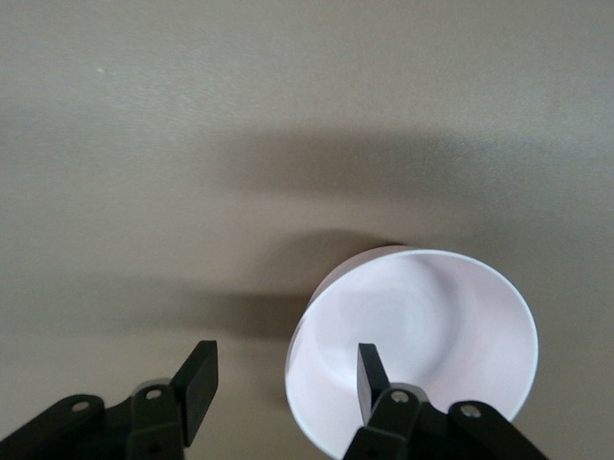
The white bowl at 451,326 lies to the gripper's right.
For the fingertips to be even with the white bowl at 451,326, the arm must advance 4.8 cm.
